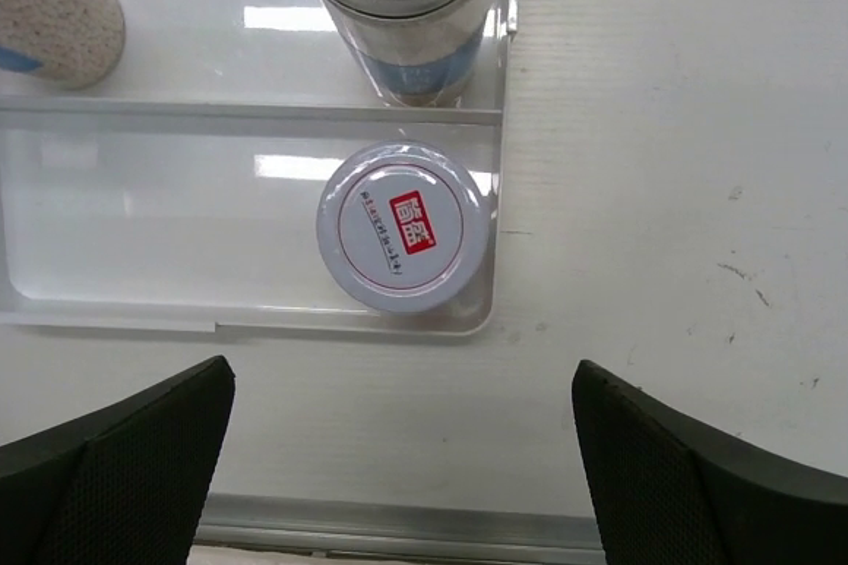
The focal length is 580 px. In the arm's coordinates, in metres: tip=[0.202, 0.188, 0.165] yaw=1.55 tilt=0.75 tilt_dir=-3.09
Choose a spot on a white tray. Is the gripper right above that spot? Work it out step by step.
White tray: pixel (144, 199)
Going straight down, the gripper lands at: (433, 300)
Offset right in the picture ≈ -0.154 m
Offset up in the picture ≈ 0.052 m
Picture right, in the arm's axes = (cos(yaw), sin(yaw)) = (cos(1.55), sin(1.55)) = (0.021, 1.000)
Picture up, in the arm's axes = (-sin(yaw), cos(yaw)) = (-1.000, 0.021)
Move = offset right * picture right + offset up * picture up = -0.154 * (0.021, 1.000) + 0.052 * (-1.000, 0.021) = (-0.055, -0.153) m
New position = tip + move = (0.202, 0.188) + (-0.055, -0.153) = (0.147, 0.035) m
Length of the move = sqrt((-0.055)^2 + (-0.153)^2) = 0.163 m
Lined up (within 0.02 m)? 0.163 >= 0.02, so no
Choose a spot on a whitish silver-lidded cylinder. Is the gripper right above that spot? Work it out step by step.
Whitish silver-lidded cylinder: pixel (411, 9)
Going straight down, the gripper lands at: (433, 300)
Offset right in the picture ≈ 0.000 m
Offset up in the picture ≈ 0.095 m
Picture right, in the arm's axes = (cos(yaw), sin(yaw)) = (cos(1.55), sin(1.55)) = (0.021, 1.000)
Picture up, in the arm's axes = (-sin(yaw), cos(yaw)) = (-1.000, 0.021)
Move = offset right * picture right + offset up * picture up = 0.000 * (0.021, 1.000) + 0.095 * (-1.000, 0.021) = (-0.095, 0.002) m
New position = tip + move = (0.202, 0.188) + (-0.095, 0.002) = (0.107, 0.190) m
Length of the move = sqrt((-0.095)^2 + 0.002^2) = 0.095 m
Lined up (within 0.02 m)? 0.095 >= 0.02, so no
